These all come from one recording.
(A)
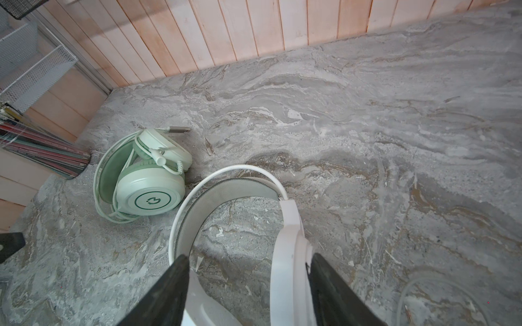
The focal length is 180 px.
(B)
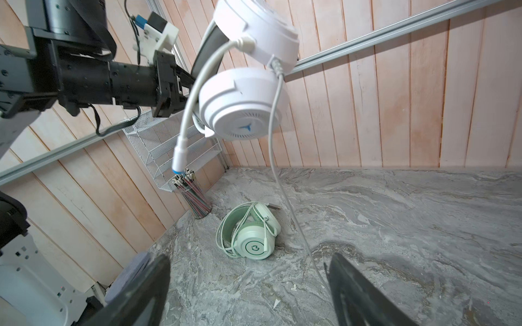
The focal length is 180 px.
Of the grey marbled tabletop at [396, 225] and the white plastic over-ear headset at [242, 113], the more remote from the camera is the grey marbled tabletop.
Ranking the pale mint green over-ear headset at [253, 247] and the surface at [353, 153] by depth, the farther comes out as the surface at [353, 153].
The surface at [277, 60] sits 17.1 cm from the camera.
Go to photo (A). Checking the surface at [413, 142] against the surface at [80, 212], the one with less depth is the surface at [413, 142].
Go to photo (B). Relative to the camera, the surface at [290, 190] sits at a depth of 68.4 cm.
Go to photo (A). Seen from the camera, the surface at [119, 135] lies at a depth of 52.2 cm.
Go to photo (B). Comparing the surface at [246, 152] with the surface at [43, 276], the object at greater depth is the surface at [246, 152].
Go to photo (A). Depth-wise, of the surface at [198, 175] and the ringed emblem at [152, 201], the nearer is the ringed emblem at [152, 201].
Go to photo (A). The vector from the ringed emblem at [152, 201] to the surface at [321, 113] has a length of 32.9 cm.
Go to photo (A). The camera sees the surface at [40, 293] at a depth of 33.0 cm.
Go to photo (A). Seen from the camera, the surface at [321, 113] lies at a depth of 34.2 cm.
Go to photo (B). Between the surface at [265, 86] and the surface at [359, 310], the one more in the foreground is the surface at [359, 310].
